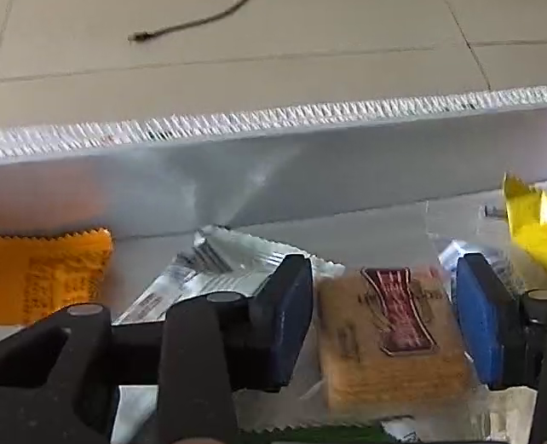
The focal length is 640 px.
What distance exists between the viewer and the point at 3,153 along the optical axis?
0.547 feet

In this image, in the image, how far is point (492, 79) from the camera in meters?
0.719

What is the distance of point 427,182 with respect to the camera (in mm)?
207

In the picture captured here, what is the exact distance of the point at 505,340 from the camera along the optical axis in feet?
0.318

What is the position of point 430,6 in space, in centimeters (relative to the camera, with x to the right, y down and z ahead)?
(20.4, -28.3, 78.4)

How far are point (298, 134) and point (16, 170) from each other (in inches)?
3.20

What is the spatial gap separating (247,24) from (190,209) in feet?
1.977

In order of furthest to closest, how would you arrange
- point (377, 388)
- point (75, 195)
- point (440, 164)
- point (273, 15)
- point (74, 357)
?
point (273, 15)
point (440, 164)
point (75, 195)
point (377, 388)
point (74, 357)

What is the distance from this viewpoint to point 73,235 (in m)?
0.192

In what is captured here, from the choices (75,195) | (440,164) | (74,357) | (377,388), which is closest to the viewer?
(74,357)

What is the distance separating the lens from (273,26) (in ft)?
2.459

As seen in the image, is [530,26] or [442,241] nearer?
[442,241]

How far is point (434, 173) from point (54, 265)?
12.5 cm

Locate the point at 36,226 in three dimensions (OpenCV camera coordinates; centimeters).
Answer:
(-7.4, 0.3, 18.7)

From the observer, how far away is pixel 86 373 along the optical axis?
0.083m

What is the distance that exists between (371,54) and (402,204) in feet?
1.825

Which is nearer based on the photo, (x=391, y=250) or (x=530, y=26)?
(x=391, y=250)

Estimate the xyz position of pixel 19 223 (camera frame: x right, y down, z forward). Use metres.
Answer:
(-0.078, 0.003, 0.185)

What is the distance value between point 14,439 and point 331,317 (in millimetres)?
99

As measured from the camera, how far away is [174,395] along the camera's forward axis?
78mm

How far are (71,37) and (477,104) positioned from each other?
654 millimetres

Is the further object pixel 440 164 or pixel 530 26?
pixel 530 26

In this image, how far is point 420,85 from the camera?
709mm
